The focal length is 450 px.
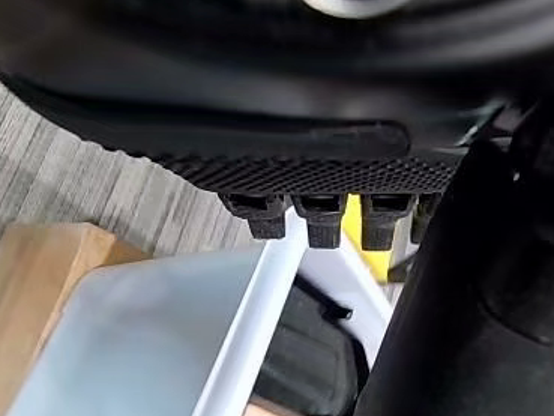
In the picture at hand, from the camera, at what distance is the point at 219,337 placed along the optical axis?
347 mm

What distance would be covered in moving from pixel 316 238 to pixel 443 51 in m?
0.114

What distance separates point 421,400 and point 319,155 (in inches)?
1.54

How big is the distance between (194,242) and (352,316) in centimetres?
42.8

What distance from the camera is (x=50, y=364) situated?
459mm

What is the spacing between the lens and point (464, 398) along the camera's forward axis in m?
0.057

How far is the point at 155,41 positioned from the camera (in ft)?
0.197

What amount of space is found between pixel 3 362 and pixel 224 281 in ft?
0.957

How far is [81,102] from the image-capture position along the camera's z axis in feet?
0.228

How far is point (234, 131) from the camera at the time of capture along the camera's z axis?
67mm

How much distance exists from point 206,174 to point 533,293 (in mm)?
59

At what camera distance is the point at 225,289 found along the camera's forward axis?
37.2 cm

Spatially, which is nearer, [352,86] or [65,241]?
[352,86]

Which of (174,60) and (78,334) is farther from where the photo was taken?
(78,334)

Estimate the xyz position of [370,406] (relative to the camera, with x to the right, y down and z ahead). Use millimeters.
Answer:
(15, 32, 69)

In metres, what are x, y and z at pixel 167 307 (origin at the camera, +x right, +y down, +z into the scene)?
(-0.093, 0.086, 0.402)

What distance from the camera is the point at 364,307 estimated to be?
1.786 feet

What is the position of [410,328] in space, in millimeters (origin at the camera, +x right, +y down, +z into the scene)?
(19, 18, 63)

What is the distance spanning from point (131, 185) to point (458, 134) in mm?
787

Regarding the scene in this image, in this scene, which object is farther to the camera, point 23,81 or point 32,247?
point 32,247

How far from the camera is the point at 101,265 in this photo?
20.77 inches
